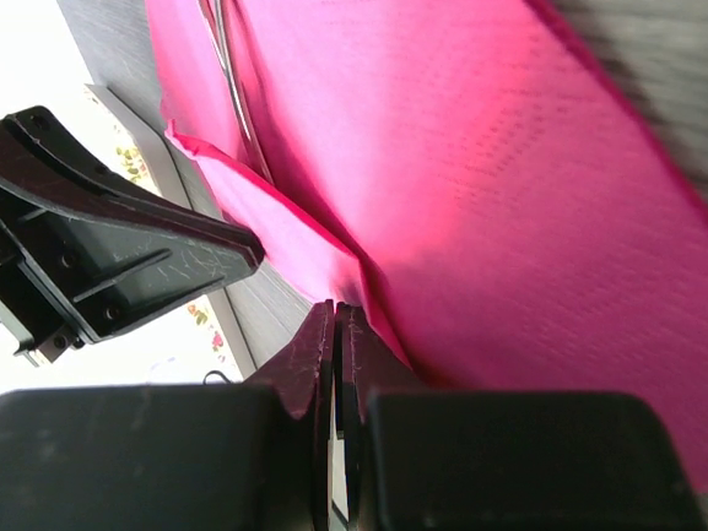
How much distance separates the camera from pixel (473, 201) in cm? Just the number.
8
How much distance separates the camera from pixel (217, 19) in cm? Just the number.
12
How much distance separates the camera from pixel (354, 53) in cm? Just the number.
9
How much distance separates the camera from pixel (28, 144) in cm? Just the number.
20
How much distance separates the camera from pixel (416, 175) in cm? Just the number.
9
How much distance separates the camera from pixel (355, 282) in cm? Just the number.
13
how about pixel (588, 178), is it farther than 8 cm from the camera
Yes or no?
no
How far does pixel (355, 282) sit from pixel (473, 201) in cm? Just the number.
5
